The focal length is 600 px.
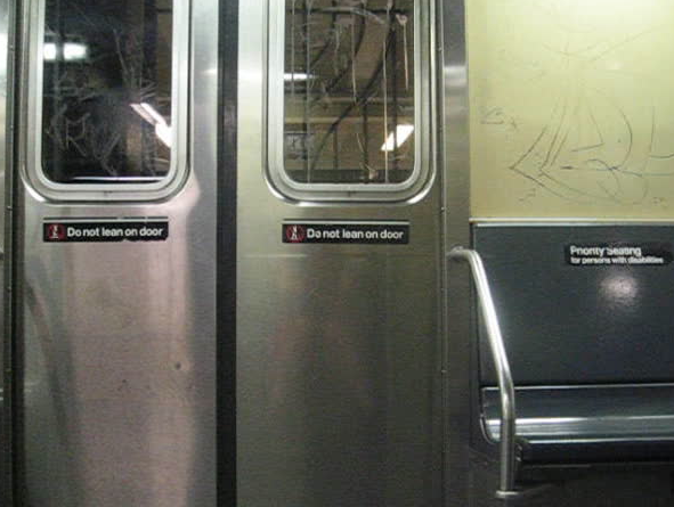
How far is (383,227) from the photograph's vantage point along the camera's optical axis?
83.2 inches

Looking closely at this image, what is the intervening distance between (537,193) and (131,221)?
140 cm

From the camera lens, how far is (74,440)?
81.2 inches

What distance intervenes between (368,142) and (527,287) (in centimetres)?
74

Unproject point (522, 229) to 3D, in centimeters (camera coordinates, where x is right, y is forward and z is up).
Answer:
(63, 204, 8)

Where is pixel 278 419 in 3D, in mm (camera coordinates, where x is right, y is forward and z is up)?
(-201, 2081, -575)

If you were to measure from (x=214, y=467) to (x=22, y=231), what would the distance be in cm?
105

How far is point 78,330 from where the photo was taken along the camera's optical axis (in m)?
2.07

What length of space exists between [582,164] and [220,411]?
4.98 ft

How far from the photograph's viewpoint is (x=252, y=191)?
2.11 m

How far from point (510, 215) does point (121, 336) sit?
1398 millimetres

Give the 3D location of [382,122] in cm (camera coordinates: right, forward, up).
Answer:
(16, 214, 47)

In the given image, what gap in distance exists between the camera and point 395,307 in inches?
82.9

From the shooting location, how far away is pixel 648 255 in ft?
6.82

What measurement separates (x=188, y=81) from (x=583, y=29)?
1393 millimetres

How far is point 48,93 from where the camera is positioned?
2.10 m

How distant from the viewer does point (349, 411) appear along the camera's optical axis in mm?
2091

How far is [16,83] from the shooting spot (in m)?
2.09
